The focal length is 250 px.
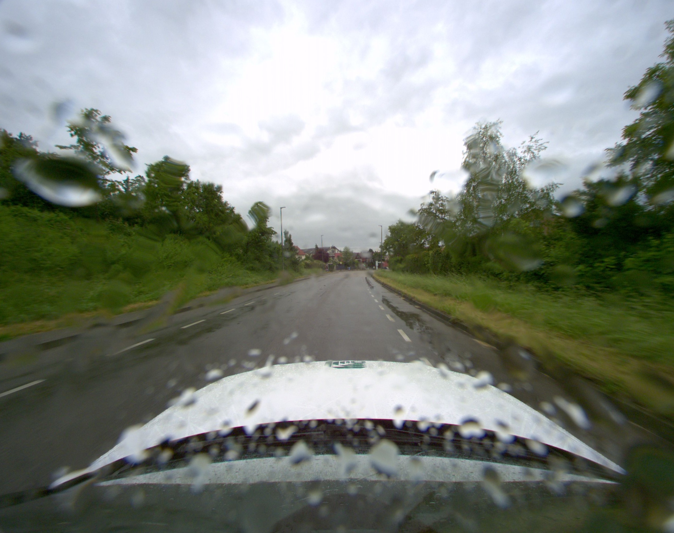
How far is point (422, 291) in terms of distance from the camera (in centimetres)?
1197

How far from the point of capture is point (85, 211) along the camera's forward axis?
60.3 feet

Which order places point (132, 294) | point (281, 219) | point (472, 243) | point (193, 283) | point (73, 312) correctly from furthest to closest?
point (281, 219), point (472, 243), point (193, 283), point (132, 294), point (73, 312)

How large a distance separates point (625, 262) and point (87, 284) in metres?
16.7

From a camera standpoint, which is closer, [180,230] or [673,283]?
[673,283]

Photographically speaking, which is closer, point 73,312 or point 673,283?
point 673,283

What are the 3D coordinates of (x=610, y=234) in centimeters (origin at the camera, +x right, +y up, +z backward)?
(763, 84, -717)

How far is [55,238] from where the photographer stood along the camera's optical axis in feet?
35.3

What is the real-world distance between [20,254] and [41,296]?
286 centimetres

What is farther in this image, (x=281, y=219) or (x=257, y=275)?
(x=281, y=219)

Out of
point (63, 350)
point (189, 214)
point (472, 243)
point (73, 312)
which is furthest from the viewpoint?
point (189, 214)

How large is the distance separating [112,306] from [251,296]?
18.7ft

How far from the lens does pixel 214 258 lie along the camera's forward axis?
65.1 feet

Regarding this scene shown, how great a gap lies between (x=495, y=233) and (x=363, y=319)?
14.1 meters

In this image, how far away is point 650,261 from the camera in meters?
6.18

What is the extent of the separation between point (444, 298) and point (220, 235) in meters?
20.9

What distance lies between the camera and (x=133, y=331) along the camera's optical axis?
6151 millimetres

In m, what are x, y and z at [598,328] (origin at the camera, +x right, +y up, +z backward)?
(3.87, -0.95, -3.81)

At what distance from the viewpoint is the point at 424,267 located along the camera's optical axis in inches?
1066

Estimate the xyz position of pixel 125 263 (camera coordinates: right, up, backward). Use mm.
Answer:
(-9956, 75, -11597)

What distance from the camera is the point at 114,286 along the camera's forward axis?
29.1 feet

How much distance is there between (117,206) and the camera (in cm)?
2086

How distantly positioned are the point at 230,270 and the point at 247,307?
36.2 ft
